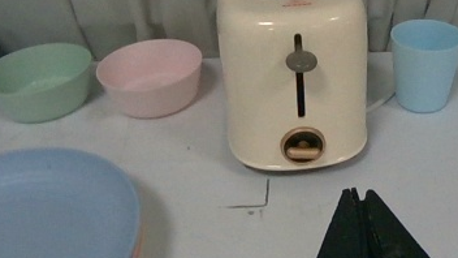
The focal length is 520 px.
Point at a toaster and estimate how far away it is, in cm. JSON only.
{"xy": [293, 50], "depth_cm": 41.1}
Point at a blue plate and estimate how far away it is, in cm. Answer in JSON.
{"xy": [4, 249], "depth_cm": 41.1}
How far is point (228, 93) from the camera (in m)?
0.454
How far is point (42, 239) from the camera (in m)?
0.417
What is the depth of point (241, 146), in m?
0.468
